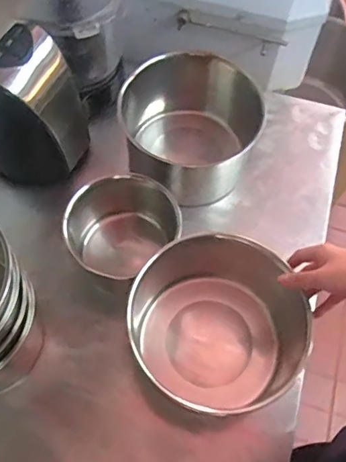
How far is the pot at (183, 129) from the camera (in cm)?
76.8
